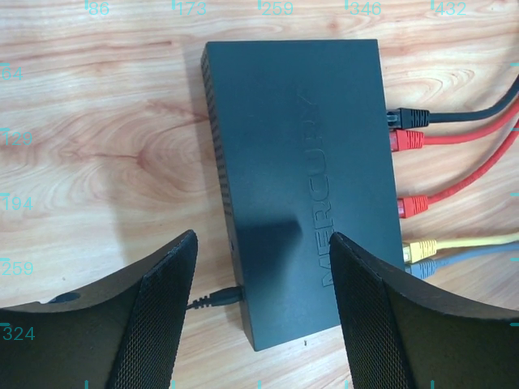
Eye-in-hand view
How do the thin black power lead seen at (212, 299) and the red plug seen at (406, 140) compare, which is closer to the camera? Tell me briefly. I'd say the thin black power lead.
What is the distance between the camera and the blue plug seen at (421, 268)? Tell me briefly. That's 20.6 cm.
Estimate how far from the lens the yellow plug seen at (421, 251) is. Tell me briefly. Approximately 20.4 cm.
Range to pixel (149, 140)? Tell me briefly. It's 16.8 cm away.
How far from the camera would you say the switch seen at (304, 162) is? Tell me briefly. The camera is 16.8 cm from the switch seen at (304, 162).
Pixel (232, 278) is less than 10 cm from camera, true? No.
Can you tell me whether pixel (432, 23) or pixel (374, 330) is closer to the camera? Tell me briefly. Pixel (374, 330), it seems.
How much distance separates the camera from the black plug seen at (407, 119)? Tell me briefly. That's 19.6 cm.
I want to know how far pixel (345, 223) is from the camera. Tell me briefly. Approximately 17.7 cm.
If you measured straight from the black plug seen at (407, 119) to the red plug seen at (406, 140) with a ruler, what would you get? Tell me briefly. It's about 1.3 cm.
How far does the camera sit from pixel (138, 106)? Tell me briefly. 16.6 cm.
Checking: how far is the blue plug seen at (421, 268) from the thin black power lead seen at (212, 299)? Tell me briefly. 13.7 cm
